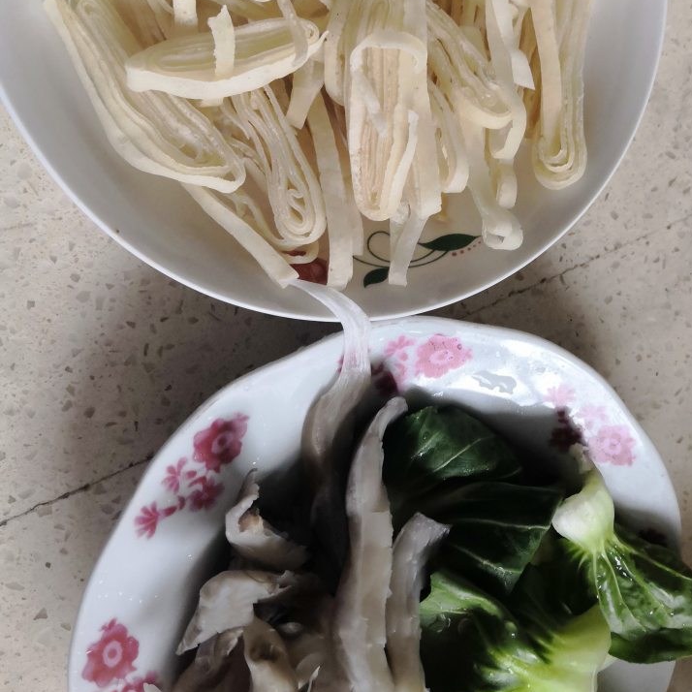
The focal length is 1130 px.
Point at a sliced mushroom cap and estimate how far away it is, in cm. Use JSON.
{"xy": [240, 600], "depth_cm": 37.6}
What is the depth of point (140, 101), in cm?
33.8
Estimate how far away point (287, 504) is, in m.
0.406
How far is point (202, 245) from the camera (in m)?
0.355
